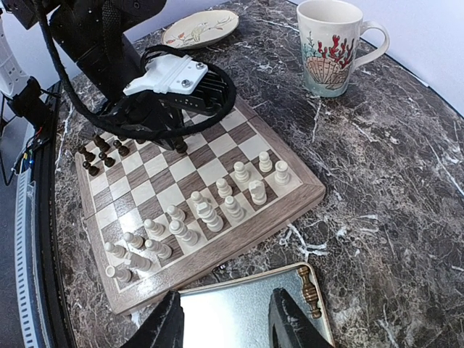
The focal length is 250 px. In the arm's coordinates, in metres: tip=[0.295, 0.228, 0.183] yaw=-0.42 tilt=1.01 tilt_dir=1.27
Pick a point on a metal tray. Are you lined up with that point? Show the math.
Metal tray: at (226, 313)
Spot straight below the gripper: (257, 307)
Error right in the picture ≈ -0.033 m
Error up in the picture ≈ -0.007 m
Picture right, in the arm's axes = (cos(yaw), sin(yaw)) = (cos(-0.42), sin(-0.42)) = (0.913, -0.408)
Picture up, in the arm's axes = (-sin(yaw), cos(yaw)) = (0.408, 0.913)
Move = error right * picture right + error up * picture up = -0.033 * (0.913, -0.408) + (-0.007) * (0.408, 0.913) = (-0.033, 0.007) m
Target = tip + move = (0.295, 0.228) + (-0.033, 0.007) = (0.262, 0.235) m
Length of the move = sqrt((-0.033)^2 + 0.007^2) = 0.034 m
Lined up (within 0.02 m)? 0.034 >= 0.02, so no
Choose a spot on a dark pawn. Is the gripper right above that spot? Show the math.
Dark pawn: at (89, 156)
Spot straight below the gripper: (257, 307)
Error right in the picture ≈ -0.249 m
Error up in the picture ≈ 0.209 m
Picture right, in the arm's axes = (cos(yaw), sin(yaw)) = (cos(-0.42), sin(-0.42)) = (0.913, -0.408)
Picture up, in the arm's axes = (-sin(yaw), cos(yaw)) = (0.408, 0.913)
Move = error right * picture right + error up * picture up = -0.249 * (0.913, -0.408) + 0.209 * (0.408, 0.913) = (-0.142, 0.292) m
Target = tip + move = (0.295, 0.228) + (-0.142, 0.292) = (0.153, 0.520) m
Length of the move = sqrt((-0.142)^2 + 0.292^2) = 0.325 m
Lined up (within 0.02 m)? 0.325 >= 0.02, so no
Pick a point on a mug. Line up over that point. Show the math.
Mug: at (330, 25)
Spot straight below the gripper: (257, 307)
Error right in the picture ≈ 0.126 m
Error up in the picture ≈ 0.281 m
Picture right, in the arm's axes = (cos(yaw), sin(yaw)) = (cos(-0.42), sin(-0.42)) = (0.913, -0.408)
Picture up, in the arm's axes = (-sin(yaw), cos(yaw)) = (0.408, 0.913)
Move = error right * picture right + error up * picture up = 0.126 * (0.913, -0.408) + 0.281 * (0.408, 0.913) = (0.230, 0.205) m
Target = tip + move = (0.295, 0.228) + (0.230, 0.205) = (0.525, 0.433) m
Length of the move = sqrt(0.230^2 + 0.205^2) = 0.308 m
Lined up before moving (within 0.02 m)? 0.308 >= 0.02, so no
